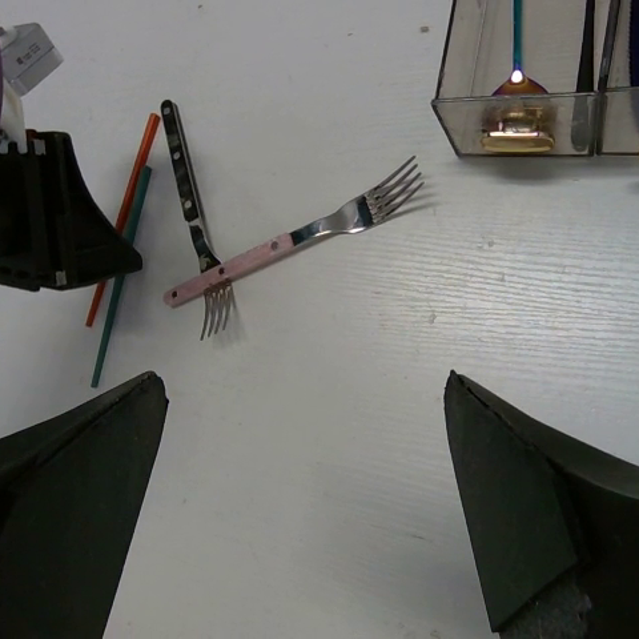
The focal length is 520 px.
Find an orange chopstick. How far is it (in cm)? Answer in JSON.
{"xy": [153, 123], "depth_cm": 43.8}
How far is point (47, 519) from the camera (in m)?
0.086
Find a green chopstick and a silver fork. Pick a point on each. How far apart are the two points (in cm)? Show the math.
Green chopstick: pixel (129, 233), depth: about 43.2 cm
Silver fork: pixel (366, 212), depth: about 34.5 cm
Offset across the image: about 19.0 cm
Depth offset = 43.2 - 34.5 = 8.7 cm
Total distance = sqrt(offset across the image^2 + depth offset^2) = sqrt(19.0^2 + 8.7^2) = 20.9 cm
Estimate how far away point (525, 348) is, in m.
0.293
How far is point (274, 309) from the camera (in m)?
0.366
